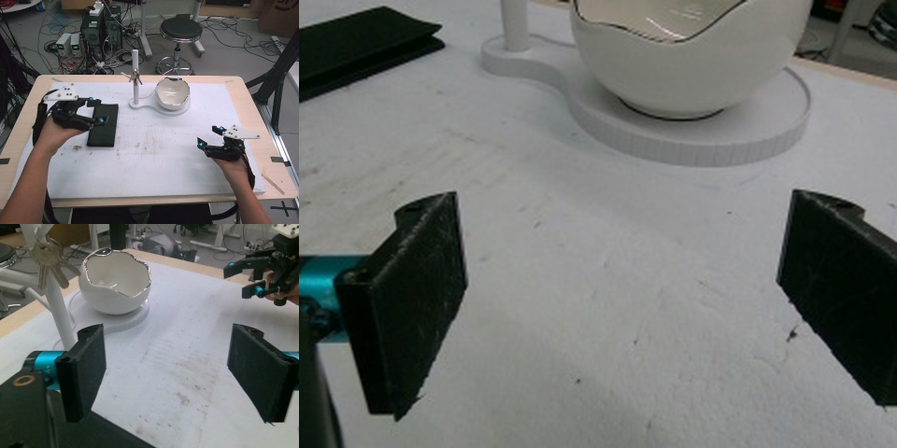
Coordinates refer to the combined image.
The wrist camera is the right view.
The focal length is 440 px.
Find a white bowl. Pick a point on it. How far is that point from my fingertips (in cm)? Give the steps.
Where the fingertips would meet: at (622, 275), depth ≈ 11.2 cm
White bowl: at (689, 51), depth ≈ 21.3 cm
Forward = object depth − fingertip depth = 21.3 − 11.2 = 10.1 cm
Right of the fingertips ≈ 4.2 cm
Down from the fingertips ≈ -10.2 cm
Distance = √(forward² + right² + down²) = √(10.1² + 4.2² + (-10.2)²) = 15.0 cm
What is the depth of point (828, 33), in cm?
215.6
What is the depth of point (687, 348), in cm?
16.7
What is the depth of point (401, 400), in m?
0.079
